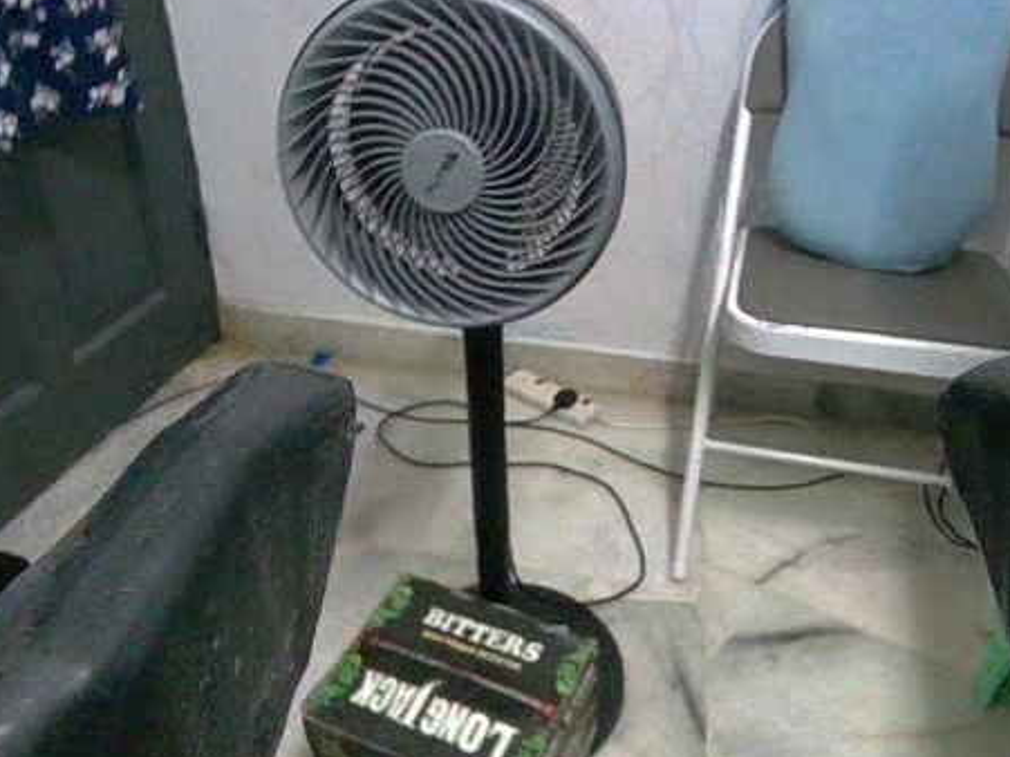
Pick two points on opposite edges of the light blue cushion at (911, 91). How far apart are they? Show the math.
Physical size ≈ 26.6 cm
Opposite edges: (789, 78), (998, 101)
Size in the image = √((998 - 789)² + (101 - 78)²) = 210 px
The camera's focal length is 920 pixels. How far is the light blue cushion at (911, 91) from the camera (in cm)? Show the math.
Depth = focal length · physical size / size in the image = 920 · 26.6 / 210 = 116.5 cm
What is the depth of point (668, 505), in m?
1.394
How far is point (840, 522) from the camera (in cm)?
137.8
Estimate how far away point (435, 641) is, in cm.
93.6
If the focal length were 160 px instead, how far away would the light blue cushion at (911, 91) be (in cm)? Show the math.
Depth = focal length · physical size / size in the image = 160 · 26.6 / 210 = 20.3 cm
